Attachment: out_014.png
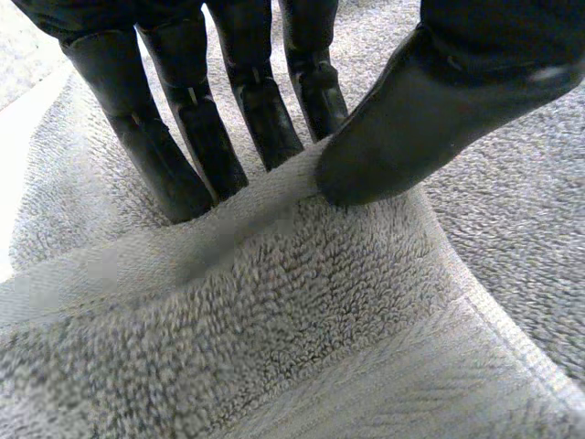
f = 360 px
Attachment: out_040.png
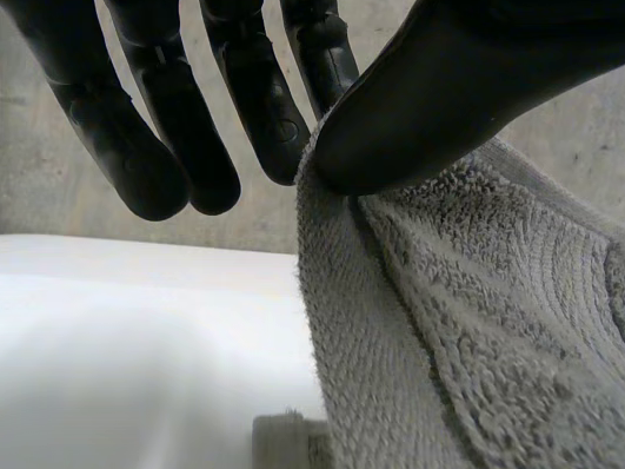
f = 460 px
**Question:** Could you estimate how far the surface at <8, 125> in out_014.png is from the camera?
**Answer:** 441 mm

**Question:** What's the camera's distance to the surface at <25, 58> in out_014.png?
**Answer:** 476 mm

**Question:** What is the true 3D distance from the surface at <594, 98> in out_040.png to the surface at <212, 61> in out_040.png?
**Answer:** 461 mm

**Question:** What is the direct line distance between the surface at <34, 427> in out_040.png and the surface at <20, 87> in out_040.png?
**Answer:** 405 mm

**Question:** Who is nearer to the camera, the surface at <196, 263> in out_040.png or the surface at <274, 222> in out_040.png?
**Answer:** the surface at <196, 263> in out_040.png

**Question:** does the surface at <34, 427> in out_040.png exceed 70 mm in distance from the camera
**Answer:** yes

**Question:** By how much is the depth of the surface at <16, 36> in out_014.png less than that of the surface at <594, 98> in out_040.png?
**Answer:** 109 mm

